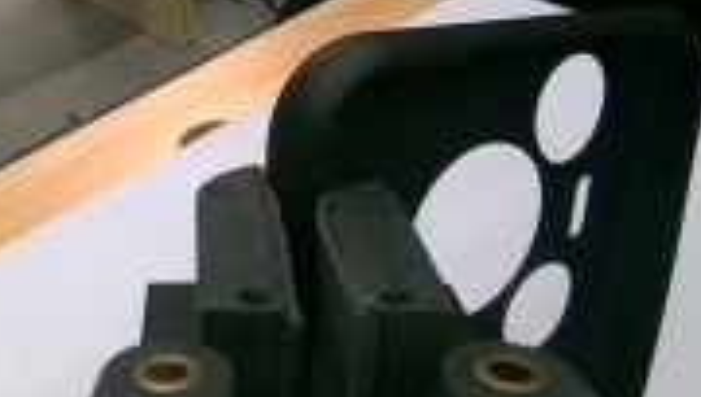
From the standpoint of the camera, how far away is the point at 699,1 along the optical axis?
1.306 meters

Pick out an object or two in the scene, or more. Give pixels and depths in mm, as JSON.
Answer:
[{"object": "case", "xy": [625, 231], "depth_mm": 151}]

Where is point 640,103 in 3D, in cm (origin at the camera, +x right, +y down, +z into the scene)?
(4.3, -1.5, 13.8)

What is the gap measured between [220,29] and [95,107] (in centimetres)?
36.0

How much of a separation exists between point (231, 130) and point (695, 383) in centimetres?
28.6

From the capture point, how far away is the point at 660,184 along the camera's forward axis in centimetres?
14.9

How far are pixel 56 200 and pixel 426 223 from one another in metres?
0.228

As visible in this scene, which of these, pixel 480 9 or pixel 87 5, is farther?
pixel 87 5

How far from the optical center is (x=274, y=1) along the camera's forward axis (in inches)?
76.08

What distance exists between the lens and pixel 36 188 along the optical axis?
51.5 centimetres

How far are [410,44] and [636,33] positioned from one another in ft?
0.144

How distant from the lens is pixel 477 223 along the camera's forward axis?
0.455 meters

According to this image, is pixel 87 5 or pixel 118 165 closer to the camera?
pixel 118 165

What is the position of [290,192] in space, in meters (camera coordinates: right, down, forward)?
(-0.007, -0.001, 0.092)

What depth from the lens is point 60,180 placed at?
522 millimetres

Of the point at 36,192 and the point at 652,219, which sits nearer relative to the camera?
the point at 652,219

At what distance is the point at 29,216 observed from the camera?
49.6 centimetres

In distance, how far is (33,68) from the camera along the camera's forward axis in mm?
1806
